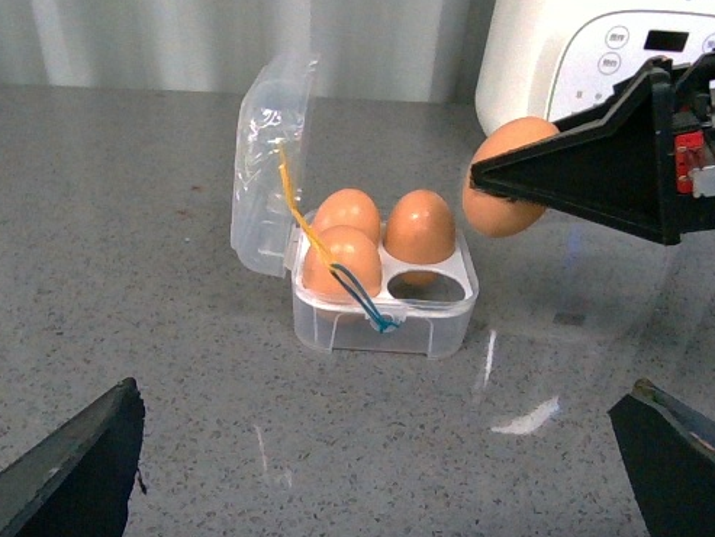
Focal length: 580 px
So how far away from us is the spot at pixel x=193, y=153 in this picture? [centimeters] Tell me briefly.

It's 54.0 centimeters away.

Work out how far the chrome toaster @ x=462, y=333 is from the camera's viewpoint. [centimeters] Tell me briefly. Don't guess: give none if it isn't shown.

none

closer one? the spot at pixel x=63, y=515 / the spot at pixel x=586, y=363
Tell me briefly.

The spot at pixel x=63, y=515 is closer.

